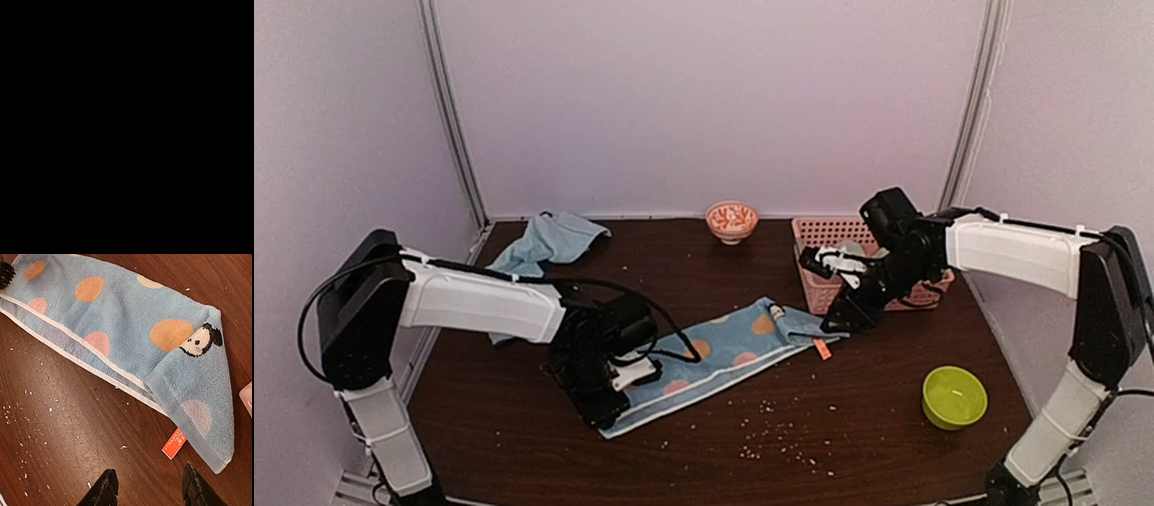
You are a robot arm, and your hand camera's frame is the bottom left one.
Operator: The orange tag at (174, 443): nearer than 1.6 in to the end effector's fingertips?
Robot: no
